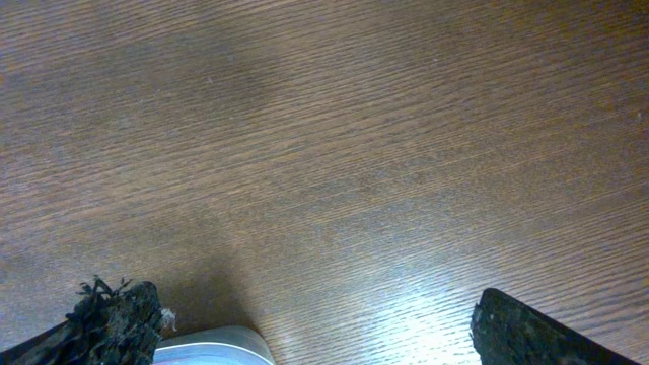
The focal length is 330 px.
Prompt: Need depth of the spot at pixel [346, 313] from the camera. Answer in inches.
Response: Approx. 8.4 inches

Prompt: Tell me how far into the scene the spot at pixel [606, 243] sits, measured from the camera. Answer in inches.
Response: Approx. 9.0 inches

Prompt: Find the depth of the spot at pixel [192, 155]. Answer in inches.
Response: Approx. 8.0 inches

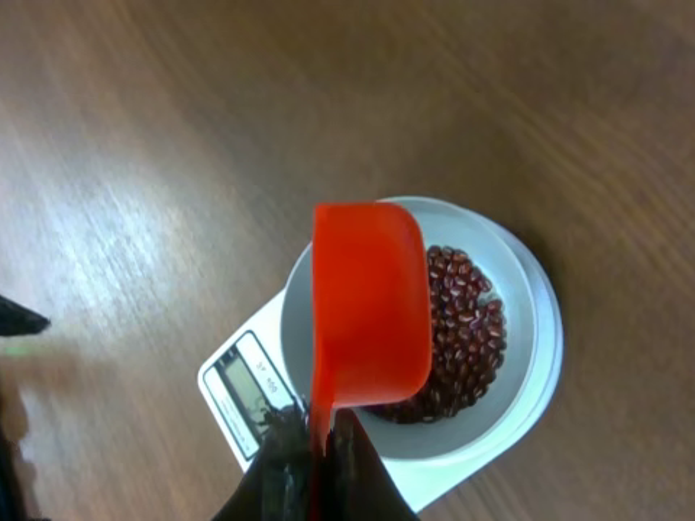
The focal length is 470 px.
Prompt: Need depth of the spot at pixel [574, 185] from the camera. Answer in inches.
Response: Approx. 11.1 inches

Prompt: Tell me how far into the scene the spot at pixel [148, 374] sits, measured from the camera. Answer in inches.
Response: Approx. 14.3 inches

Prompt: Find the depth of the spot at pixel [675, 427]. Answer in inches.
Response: Approx. 9.5 inches

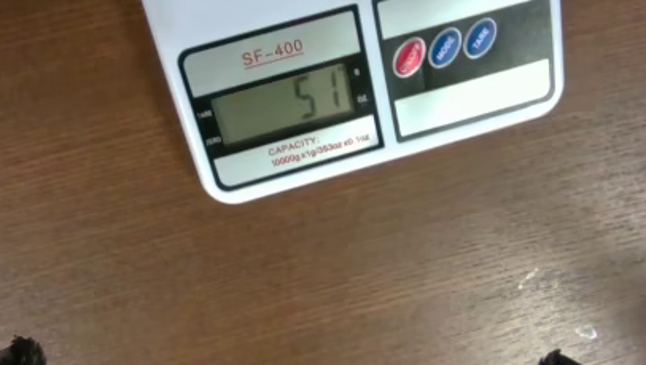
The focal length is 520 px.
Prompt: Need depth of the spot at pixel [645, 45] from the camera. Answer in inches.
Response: Approx. 9.2 inches

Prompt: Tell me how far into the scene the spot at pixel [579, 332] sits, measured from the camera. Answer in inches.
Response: Approx. 10.2 inches

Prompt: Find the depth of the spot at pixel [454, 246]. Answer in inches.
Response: Approx. 9.4 inches

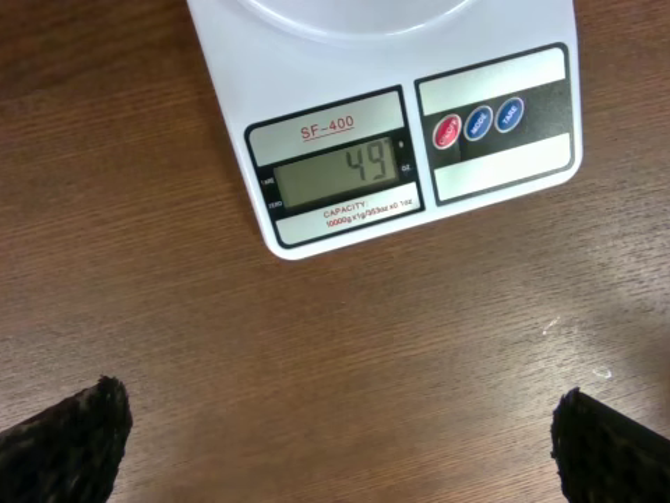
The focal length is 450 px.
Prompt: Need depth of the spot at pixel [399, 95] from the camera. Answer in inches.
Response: Approx. 7.4 inches

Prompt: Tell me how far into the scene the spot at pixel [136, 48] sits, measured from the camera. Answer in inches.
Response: Approx. 7.8 inches

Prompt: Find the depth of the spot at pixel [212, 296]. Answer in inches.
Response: Approx. 8.8 inches

